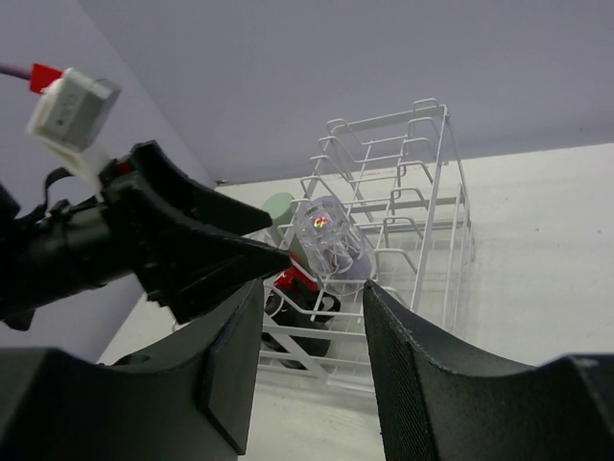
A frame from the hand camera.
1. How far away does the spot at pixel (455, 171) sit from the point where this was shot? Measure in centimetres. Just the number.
71.8
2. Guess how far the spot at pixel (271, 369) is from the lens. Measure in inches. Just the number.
23.7
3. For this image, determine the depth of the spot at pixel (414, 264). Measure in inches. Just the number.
24.2
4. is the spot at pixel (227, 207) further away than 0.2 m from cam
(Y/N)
Y.
